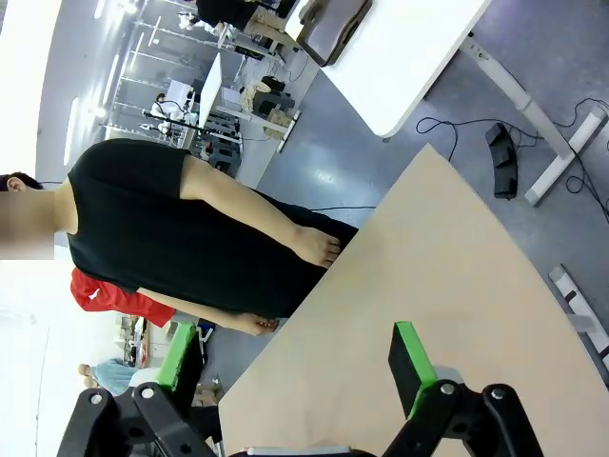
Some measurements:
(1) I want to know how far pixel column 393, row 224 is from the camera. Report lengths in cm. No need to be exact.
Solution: 62 cm
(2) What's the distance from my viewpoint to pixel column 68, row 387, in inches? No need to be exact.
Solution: 149 in
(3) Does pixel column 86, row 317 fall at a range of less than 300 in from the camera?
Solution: yes
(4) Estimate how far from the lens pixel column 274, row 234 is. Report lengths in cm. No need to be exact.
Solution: 75 cm
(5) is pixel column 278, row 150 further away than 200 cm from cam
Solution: yes
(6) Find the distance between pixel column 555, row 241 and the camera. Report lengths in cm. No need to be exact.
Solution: 105 cm
